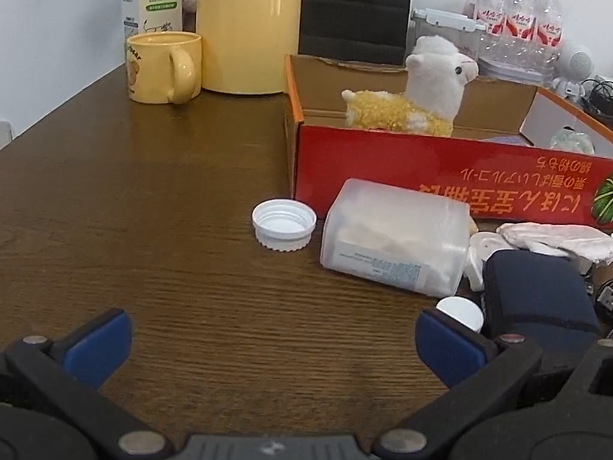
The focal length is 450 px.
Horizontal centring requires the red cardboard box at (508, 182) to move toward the left.
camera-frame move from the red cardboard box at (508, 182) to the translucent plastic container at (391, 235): 10.8 cm to the left, 3.4 cm down and 5.7 cm back
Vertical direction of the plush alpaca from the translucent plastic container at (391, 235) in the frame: up
